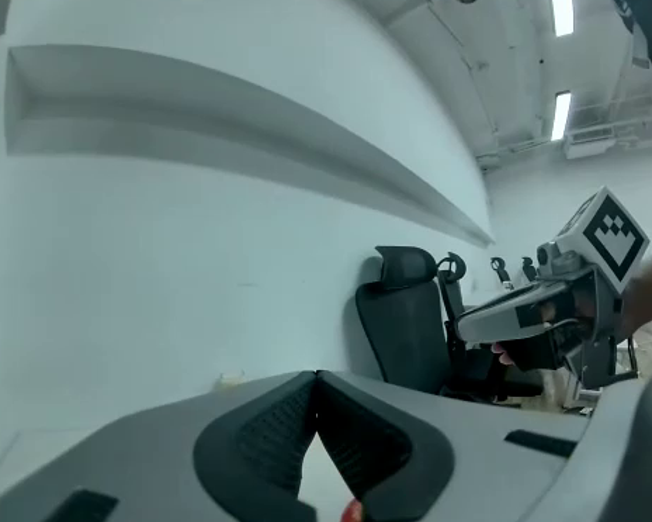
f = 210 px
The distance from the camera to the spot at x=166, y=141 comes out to 0.40 metres.
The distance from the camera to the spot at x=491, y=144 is 2.81 metres.
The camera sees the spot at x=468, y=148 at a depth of 2.72 metres.
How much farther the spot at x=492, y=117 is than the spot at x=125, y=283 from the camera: 1.93 metres.
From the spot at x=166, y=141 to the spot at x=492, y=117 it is 3.74 metres.
